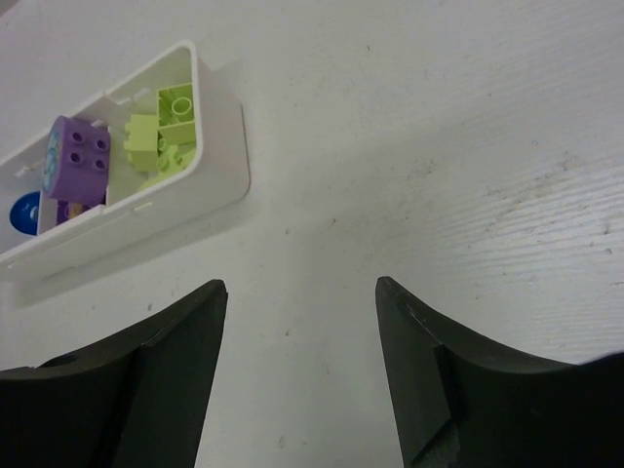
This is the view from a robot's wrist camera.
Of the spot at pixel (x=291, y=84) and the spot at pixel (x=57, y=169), the spot at pixel (x=291, y=84) is lower.
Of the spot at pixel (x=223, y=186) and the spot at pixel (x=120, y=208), the spot at pixel (x=223, y=186) is lower.
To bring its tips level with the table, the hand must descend 75 mm.
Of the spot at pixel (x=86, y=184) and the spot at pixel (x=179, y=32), the spot at pixel (x=179, y=32) is lower.
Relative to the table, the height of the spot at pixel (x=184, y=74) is 42 mm.
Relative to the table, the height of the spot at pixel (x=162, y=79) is 48 mm.
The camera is 205 mm above the table.
